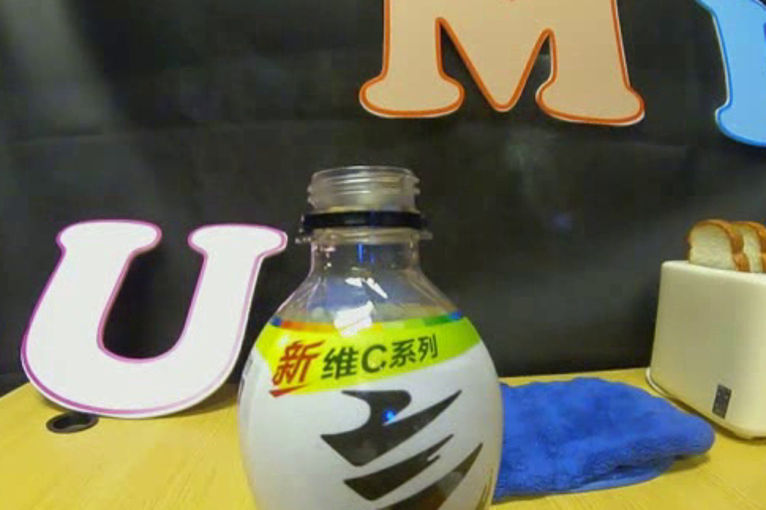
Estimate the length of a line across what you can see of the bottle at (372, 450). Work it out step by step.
Actual size ~ 5.2 cm
Edges: (242, 450), (499, 450)
Apparent size = 499 - 242 = 257 px
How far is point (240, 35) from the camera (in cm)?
57.1
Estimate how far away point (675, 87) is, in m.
0.553
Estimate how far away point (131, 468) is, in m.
0.362
